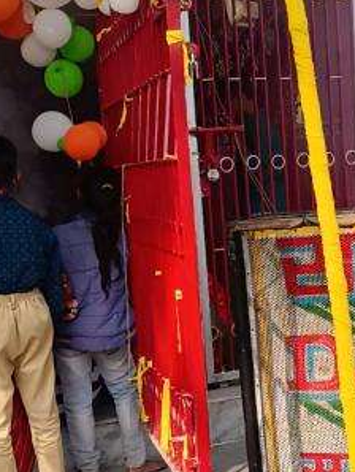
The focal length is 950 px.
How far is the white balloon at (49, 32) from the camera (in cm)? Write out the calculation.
Opposite edges: (52, 9), (52, 50)
Real span ≈ 22.7 cm
Span in pixels = 50 - 9 = 41 px
Distance from the camera = focal length × real span / span in pixels = 950 × 22.7 / 41 = 526.0 cm
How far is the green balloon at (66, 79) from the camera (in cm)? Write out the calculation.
Opposite edges: (63, 58), (63, 99)
Real span ≈ 23.4 cm
Span in pixels = 99 - 58 = 41 px
Distance from the camera = focal length × real span / span in pixels = 950 × 23.4 / 41 = 542.2 cm
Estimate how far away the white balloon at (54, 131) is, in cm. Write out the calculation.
Opposite edges: (51, 110), (51, 153)
Real span ≈ 23.0 cm
Span in pixels = 153 - 110 = 43 px
Distance from the camera = focal length × real span / span in pixels = 950 × 23.0 / 43 = 508.1 cm
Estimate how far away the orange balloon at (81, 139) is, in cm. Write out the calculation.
Opposite edges: (62, 141), (107, 141)
Real span ≈ 23.1 cm
Span in pixels = 107 - 62 = 45 px
Distance from the camera = focal length × real span / span in pixels = 950 × 23.1 / 45 = 487.7 cm
